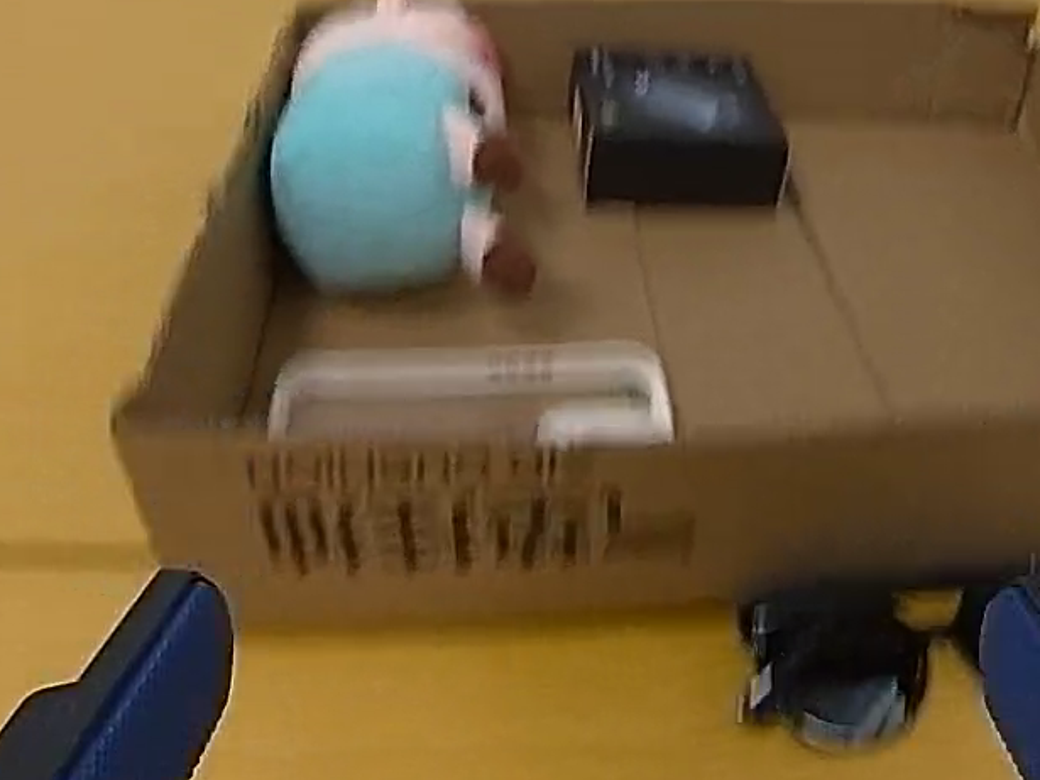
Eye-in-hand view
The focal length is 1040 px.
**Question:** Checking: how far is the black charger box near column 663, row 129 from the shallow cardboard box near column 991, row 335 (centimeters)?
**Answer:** The real-world distance between the black charger box near column 663, row 129 and the shallow cardboard box near column 991, row 335 is approximately 18.4 centimeters.

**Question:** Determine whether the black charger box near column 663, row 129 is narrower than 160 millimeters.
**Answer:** Yes

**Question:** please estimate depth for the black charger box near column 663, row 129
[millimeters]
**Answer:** The black charger box near column 663, row 129 appears at a camera distance of 496 millimeters.

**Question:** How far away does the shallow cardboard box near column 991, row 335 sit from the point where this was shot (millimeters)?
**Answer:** The shallow cardboard box near column 991, row 335 lies at roughly 454 millimeters from the camera.

